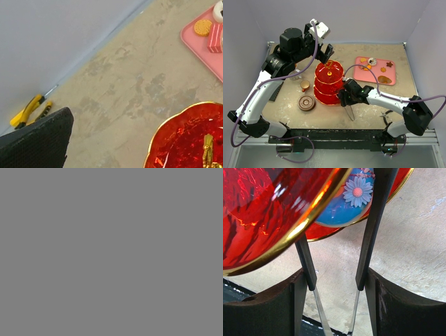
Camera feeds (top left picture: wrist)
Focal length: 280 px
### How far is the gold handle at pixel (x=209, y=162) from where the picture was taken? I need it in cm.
About 31.2 cm.

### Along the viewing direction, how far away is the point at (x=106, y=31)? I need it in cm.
About 75.7 cm.

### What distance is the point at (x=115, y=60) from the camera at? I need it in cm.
Close to 71.2 cm.

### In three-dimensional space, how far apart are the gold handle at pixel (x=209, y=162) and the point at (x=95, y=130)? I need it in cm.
It's about 37.1 cm.

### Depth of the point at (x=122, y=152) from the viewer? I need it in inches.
23.9 in.

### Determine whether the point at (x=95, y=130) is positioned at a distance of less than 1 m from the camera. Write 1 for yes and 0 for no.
1

